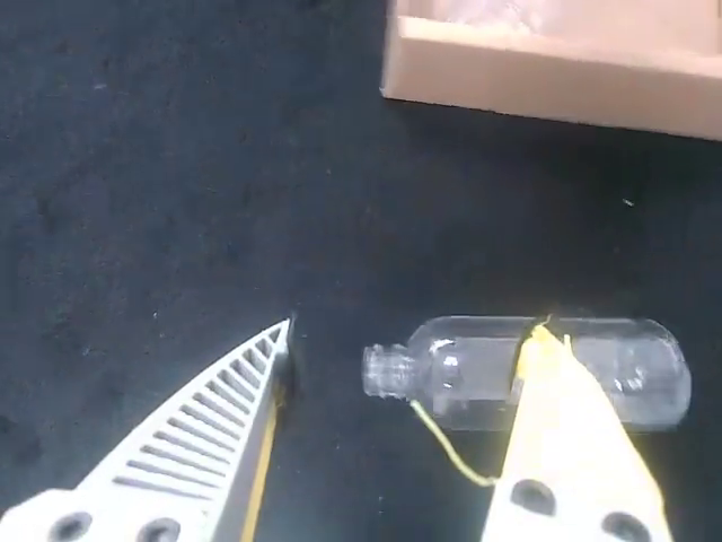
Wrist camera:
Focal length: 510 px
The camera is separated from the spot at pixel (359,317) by 9 in.
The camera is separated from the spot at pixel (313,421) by 8 in.
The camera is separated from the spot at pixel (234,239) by 9 in.
